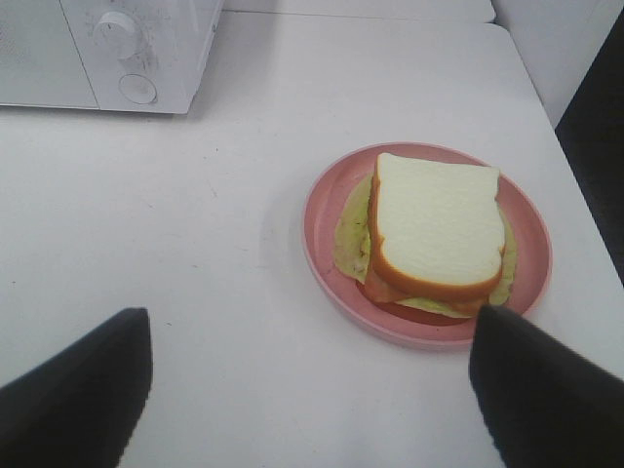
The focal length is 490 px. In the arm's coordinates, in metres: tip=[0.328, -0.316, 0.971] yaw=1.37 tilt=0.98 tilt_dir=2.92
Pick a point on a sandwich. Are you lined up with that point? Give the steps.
Sandwich: pixel (434, 229)
Spot straight below the gripper: below the image
Offset right in the image ≈ 0.110 m
Offset up in the image ≈ 0.168 m
Image right, in the arm's axes = (cos(yaw), sin(yaw)) = (cos(1.37), sin(1.37)) = (0.199, 0.980)
Image up, in the arm's axes = (-sin(yaw), cos(yaw)) = (-0.980, 0.199)
Move = offset right × image right + offset up × image up = 0.110 × (0.199, 0.980) + 0.168 × (-0.980, 0.199) = (-0.143, 0.141) m
New position = tip + move = (0.328, -0.316) + (-0.143, 0.141) = (0.185, -0.175) m
Distance to move = √((-0.143)² + 0.141²) = 0.201 m
Lined up (within 0.02 m)? 0.201 ≥ 0.02, so no
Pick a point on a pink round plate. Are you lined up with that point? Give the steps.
Pink round plate: pixel (322, 229)
Spot straight below the gripper: below the image
Offset right in the image ≈ 0.024 m
Offset up in the image ≈ 0.196 m
Image right, in the arm's axes = (cos(yaw), sin(yaw)) = (cos(1.37), sin(1.37)) = (0.199, 0.980)
Image up, in the arm's axes = (-sin(yaw), cos(yaw)) = (-0.980, 0.199)
Move = offset right × image right + offset up × image up = 0.024 × (0.199, 0.980) + 0.196 × (-0.980, 0.199) = (-0.187, 0.063) m
New position = tip + move = (0.328, -0.316) + (-0.187, 0.063) = (0.141, -0.253) m
Distance to move = √((-0.187)² + 0.063²) = 0.197 m
Lined up (within 0.02 m)? 0.197 ≥ 0.02, so no
